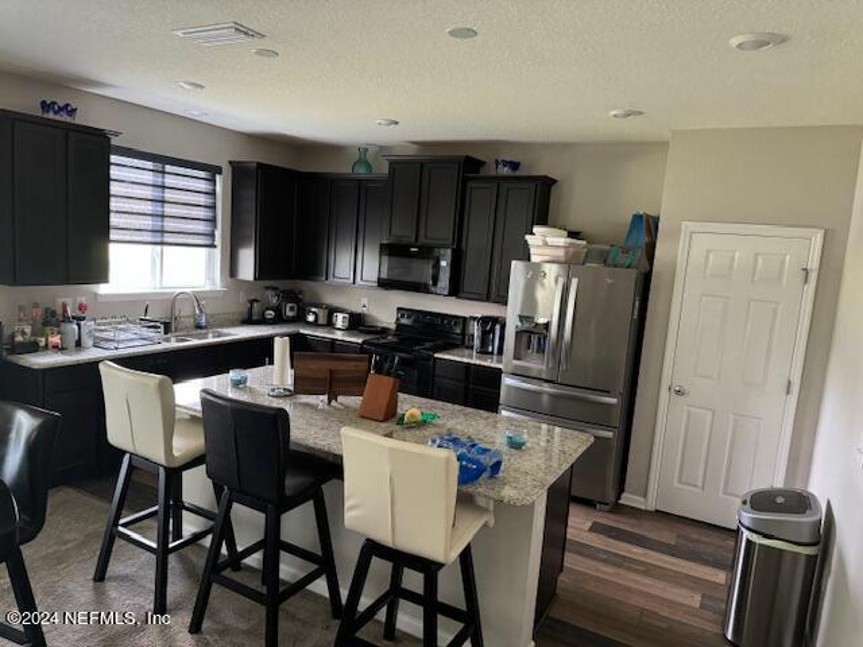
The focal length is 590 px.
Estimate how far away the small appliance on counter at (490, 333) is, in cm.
502.0
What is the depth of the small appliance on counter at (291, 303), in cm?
594.9
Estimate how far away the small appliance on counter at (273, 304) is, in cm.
589.8
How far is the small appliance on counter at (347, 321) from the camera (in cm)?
576.6
